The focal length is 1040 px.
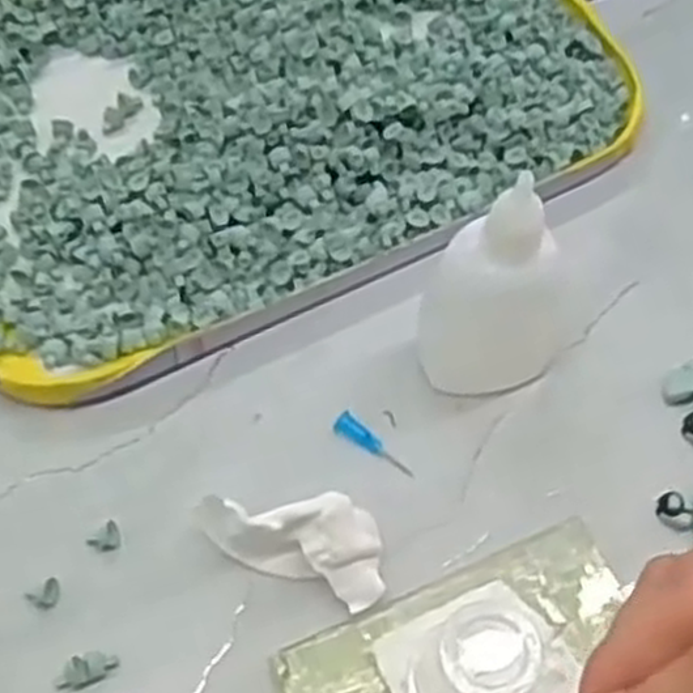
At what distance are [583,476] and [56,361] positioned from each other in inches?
6.97

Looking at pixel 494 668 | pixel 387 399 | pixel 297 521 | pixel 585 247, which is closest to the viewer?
pixel 494 668

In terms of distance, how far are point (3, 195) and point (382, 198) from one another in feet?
0.449

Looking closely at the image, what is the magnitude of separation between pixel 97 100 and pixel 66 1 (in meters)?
0.046

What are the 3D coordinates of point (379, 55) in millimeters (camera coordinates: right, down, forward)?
(13, -112, 417)

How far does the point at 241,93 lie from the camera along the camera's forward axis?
1.268 ft

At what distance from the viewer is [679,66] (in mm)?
433

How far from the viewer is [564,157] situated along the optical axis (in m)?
0.392

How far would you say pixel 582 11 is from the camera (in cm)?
43.4

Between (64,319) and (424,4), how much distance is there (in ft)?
0.649

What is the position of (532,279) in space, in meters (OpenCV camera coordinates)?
(0.055, -0.019, 0.307)

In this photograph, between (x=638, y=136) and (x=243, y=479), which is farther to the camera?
(x=638, y=136)

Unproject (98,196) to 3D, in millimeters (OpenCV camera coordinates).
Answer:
(-87, -52, 372)

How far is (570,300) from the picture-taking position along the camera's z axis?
37.3 centimetres

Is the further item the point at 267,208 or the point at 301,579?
the point at 267,208

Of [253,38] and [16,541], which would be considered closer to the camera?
[16,541]

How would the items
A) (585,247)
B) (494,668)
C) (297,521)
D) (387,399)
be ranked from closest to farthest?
1. (494,668)
2. (297,521)
3. (387,399)
4. (585,247)

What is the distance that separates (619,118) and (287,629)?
0.233 m

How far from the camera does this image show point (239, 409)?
1.145 feet

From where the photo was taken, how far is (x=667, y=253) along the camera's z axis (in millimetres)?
385

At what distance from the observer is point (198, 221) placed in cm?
36.7

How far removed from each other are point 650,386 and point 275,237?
140mm

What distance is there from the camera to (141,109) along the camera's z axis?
413 mm
